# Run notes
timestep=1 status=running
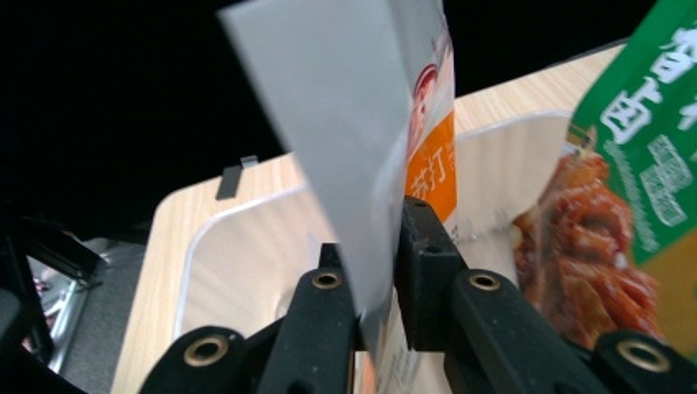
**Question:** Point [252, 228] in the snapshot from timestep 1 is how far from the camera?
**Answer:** 22.5 centimetres

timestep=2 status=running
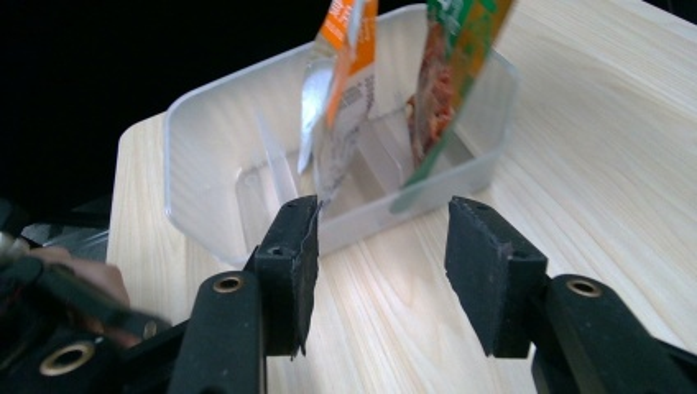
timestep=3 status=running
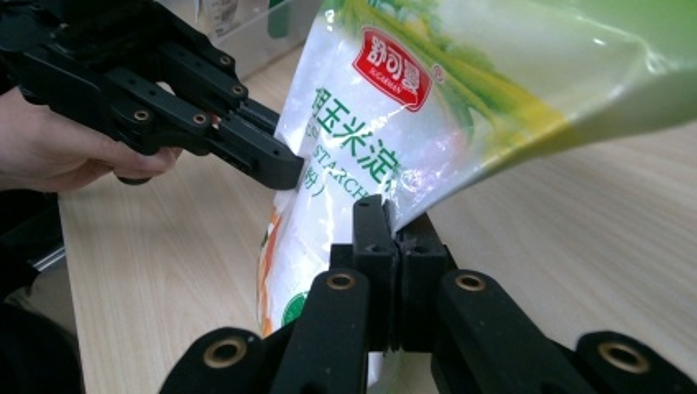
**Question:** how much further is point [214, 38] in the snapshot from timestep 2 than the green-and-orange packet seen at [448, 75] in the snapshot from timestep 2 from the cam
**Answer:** 60.4 centimetres

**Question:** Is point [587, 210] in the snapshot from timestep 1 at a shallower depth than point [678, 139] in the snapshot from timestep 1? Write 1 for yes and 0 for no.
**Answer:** 0

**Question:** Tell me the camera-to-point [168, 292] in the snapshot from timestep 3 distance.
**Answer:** 24.3 centimetres

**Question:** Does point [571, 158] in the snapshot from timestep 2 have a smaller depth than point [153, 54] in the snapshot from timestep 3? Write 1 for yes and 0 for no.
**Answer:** 0

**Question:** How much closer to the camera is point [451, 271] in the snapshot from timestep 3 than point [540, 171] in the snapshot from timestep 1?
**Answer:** 15.8 centimetres

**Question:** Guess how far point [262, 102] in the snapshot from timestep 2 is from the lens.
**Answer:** 31.1 centimetres

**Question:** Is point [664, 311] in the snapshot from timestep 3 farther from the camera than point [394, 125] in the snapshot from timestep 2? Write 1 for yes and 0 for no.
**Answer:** 0

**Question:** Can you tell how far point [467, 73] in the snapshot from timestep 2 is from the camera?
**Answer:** 19.5 centimetres

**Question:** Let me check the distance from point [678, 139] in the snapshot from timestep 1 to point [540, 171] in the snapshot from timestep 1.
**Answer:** 10.7 centimetres

